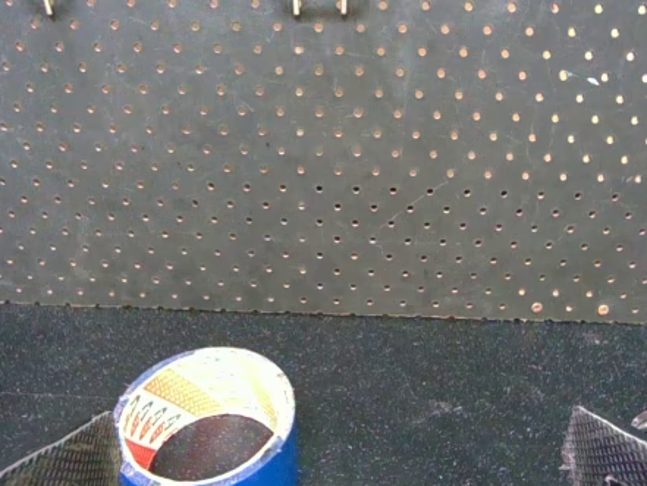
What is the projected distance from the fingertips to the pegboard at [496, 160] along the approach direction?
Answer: about 24.4 cm
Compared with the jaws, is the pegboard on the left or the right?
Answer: right
